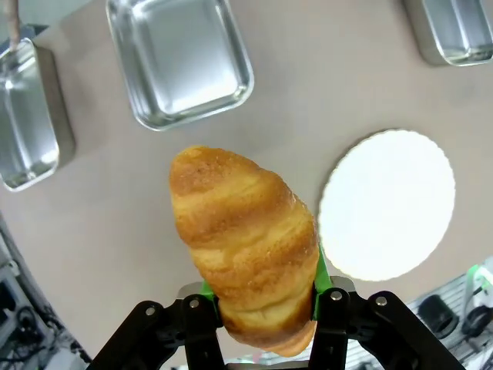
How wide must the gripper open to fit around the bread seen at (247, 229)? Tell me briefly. Around 0.051 metres across.
